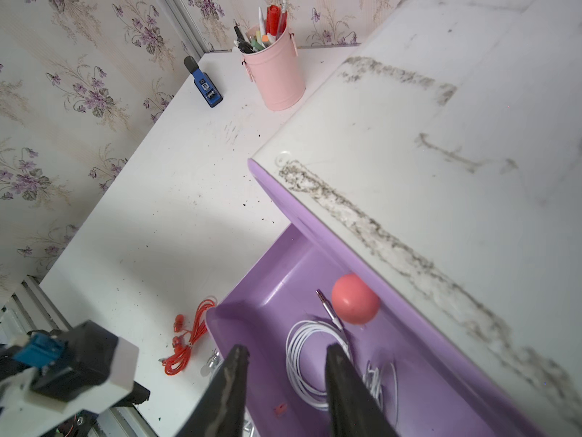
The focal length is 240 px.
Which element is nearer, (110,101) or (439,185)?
(439,185)

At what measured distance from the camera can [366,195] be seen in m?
0.11

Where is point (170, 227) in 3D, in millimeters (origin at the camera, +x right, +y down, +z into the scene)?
(-233, 16, 461)

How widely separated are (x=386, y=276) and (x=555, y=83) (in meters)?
0.10

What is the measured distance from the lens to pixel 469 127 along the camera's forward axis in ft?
0.34

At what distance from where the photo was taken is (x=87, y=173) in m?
0.59

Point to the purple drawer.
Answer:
(254, 279)

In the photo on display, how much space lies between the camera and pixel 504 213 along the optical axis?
0.287ft

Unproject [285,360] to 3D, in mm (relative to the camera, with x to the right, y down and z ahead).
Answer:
(-6, 124, 231)

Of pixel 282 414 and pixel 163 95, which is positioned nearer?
pixel 282 414

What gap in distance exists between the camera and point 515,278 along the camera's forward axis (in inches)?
3.13

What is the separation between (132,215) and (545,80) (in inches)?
23.87

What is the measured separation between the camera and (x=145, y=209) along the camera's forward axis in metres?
0.51

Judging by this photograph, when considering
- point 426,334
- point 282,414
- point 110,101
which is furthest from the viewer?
point 110,101

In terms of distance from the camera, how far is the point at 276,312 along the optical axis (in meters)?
0.26

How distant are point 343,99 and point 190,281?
0.36 m

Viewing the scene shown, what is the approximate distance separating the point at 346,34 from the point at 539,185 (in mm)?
574

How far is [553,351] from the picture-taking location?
7.1 cm
